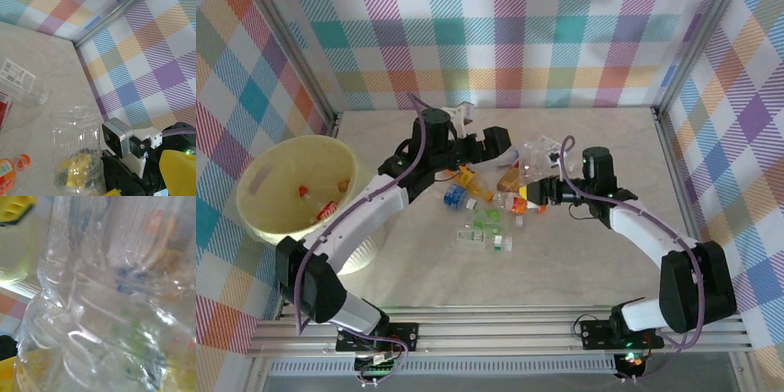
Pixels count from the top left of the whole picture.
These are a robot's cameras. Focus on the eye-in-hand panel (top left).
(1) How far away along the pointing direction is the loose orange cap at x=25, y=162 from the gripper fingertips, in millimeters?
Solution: 182 mm more.
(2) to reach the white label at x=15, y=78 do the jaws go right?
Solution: nope
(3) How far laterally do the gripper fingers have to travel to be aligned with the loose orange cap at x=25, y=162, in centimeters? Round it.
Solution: 11 cm left, roughly.
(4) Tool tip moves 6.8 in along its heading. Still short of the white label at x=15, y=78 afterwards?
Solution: yep
